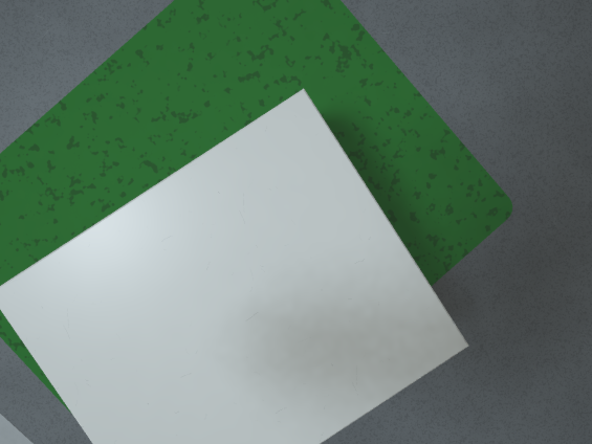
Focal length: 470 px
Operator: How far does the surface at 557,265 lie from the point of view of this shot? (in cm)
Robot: around 32.6cm
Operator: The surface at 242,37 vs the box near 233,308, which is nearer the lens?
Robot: the box near 233,308
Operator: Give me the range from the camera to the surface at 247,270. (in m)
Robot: around 0.232m
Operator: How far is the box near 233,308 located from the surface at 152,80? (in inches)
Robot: around 6.6in
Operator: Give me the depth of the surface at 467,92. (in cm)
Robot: around 31.8cm
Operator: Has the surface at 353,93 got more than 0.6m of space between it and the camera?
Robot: no
